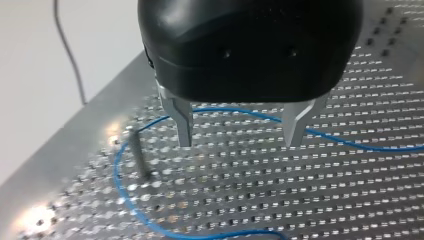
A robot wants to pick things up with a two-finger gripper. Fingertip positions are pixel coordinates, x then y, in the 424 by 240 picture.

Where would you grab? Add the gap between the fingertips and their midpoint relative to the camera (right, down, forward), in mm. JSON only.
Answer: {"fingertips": [[118, 151], [153, 145]], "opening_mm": 31, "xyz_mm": [-71, 17, 274]}

